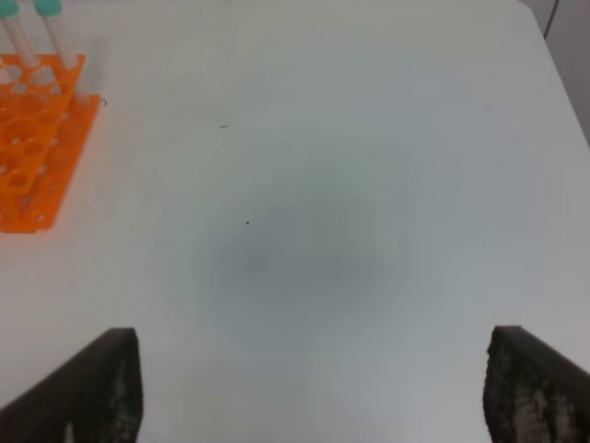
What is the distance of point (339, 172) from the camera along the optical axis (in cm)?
50.0

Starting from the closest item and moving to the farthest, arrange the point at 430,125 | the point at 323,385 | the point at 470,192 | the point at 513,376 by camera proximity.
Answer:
1. the point at 513,376
2. the point at 323,385
3. the point at 470,192
4. the point at 430,125

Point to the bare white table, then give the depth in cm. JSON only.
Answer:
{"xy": [304, 185], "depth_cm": 49.1}

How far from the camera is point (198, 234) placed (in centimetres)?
45.7

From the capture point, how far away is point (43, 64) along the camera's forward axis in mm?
505

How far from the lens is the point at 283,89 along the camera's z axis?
576mm

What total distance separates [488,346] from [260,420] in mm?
166

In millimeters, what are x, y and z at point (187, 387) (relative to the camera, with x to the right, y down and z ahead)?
(-71, 109, 376)

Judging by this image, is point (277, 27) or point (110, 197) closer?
point (110, 197)

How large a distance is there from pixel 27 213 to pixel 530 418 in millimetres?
437

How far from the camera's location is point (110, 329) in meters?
0.404

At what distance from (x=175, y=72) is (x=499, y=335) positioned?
54.4 cm

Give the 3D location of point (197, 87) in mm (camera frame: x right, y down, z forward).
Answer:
(-99, -143, 580)

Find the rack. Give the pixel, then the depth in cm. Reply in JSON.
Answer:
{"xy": [37, 138], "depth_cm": 45.4}

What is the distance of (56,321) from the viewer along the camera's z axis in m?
0.408

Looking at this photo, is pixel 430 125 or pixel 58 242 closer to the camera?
pixel 58 242

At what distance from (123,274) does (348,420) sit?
0.202m

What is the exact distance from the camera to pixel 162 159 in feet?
1.684

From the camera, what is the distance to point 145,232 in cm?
46.0
